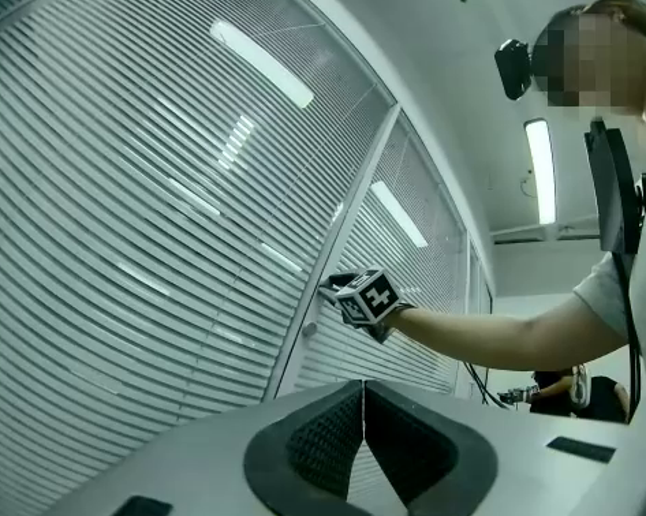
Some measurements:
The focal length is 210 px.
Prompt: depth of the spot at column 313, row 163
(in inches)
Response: 22.3 in.

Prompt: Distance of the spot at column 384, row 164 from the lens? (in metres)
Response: 0.786 m.

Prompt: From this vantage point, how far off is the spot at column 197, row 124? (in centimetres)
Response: 38.0 cm.

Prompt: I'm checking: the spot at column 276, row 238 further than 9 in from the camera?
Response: Yes.

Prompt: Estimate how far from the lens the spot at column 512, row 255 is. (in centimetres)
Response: 220.2 cm.

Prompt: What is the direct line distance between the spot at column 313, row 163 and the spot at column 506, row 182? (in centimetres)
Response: 270.5 cm.

